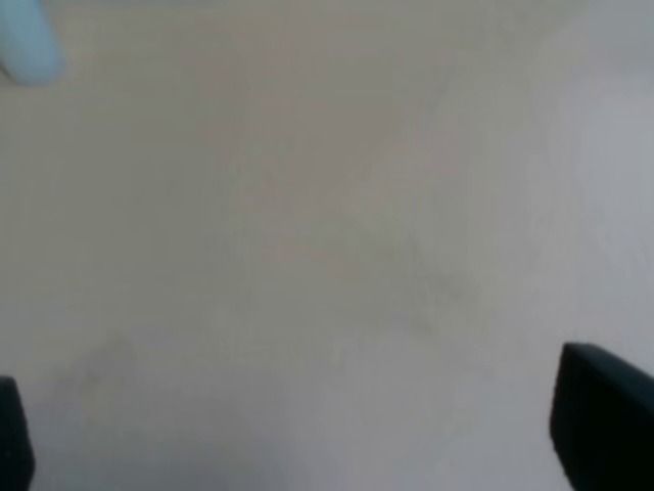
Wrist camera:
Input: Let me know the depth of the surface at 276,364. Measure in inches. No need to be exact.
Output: 16in
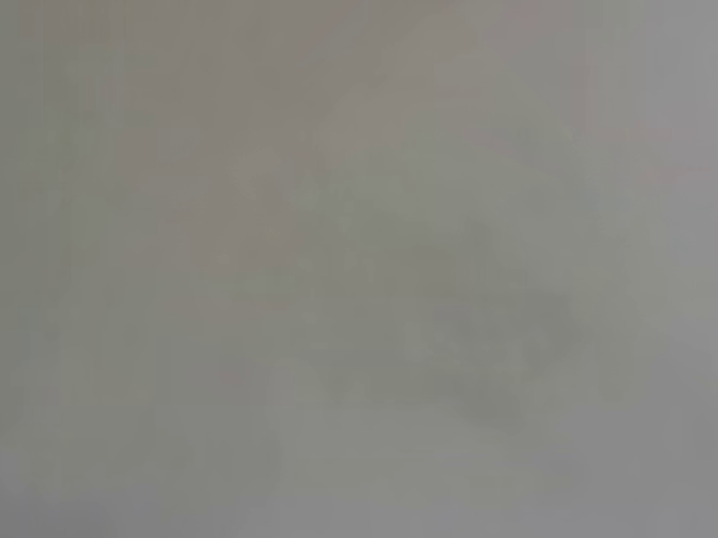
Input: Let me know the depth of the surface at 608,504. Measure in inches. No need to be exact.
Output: 16in
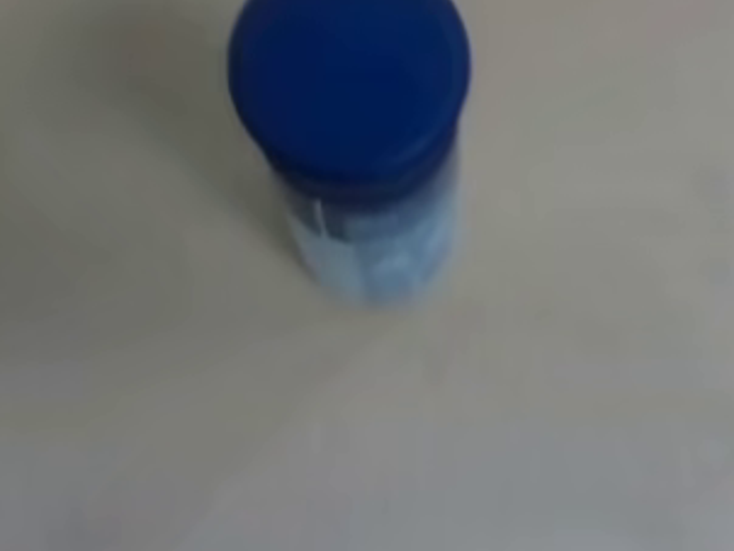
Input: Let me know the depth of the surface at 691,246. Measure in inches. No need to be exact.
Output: 19in
